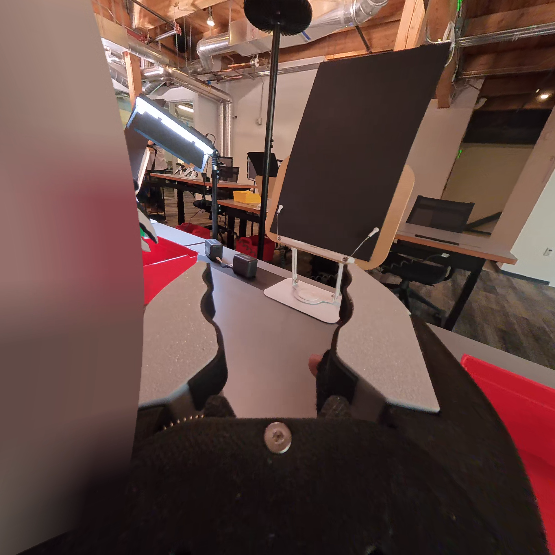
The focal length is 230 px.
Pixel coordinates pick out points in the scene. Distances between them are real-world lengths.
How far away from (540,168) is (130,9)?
7.040 m

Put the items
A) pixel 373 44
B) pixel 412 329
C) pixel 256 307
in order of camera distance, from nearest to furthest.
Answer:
pixel 412 329 < pixel 256 307 < pixel 373 44

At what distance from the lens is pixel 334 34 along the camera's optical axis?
3.939 meters

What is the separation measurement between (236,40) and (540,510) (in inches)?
188.28

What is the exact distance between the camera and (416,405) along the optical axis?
0.060 metres

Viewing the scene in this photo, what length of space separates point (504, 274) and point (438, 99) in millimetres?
3929

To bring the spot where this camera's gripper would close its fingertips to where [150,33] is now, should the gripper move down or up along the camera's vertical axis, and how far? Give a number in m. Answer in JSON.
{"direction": "up", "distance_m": 4.277}

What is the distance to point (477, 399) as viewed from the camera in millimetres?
62

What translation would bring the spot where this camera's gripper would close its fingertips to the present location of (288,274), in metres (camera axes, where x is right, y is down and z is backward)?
(0.039, -0.003, -0.681)

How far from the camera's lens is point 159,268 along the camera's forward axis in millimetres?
534

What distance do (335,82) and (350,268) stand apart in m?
0.653

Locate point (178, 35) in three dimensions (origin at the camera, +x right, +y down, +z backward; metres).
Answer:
(-1.798, -4.408, -4.240)

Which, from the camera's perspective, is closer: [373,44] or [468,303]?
[468,303]

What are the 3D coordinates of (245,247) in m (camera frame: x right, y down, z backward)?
(-0.358, -0.339, -2.613)

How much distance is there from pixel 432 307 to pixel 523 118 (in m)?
5.689

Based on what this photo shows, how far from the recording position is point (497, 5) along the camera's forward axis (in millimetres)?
3164

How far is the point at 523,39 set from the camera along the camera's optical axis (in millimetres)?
3723

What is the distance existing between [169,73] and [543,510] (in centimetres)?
602.8

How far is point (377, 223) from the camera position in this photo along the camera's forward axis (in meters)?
0.505

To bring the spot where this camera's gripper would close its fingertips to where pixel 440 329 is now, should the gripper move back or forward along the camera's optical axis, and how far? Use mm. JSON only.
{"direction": "forward", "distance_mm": 464}

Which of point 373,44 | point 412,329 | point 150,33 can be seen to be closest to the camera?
point 412,329

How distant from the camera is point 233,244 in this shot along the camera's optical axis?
9.916ft

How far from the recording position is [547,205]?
125.40 inches

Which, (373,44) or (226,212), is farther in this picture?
(373,44)

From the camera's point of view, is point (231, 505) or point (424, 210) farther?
point (424, 210)

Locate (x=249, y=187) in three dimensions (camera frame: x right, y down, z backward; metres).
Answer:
(-0.352, -1.124, -2.906)

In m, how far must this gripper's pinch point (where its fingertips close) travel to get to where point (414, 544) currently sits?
0.121
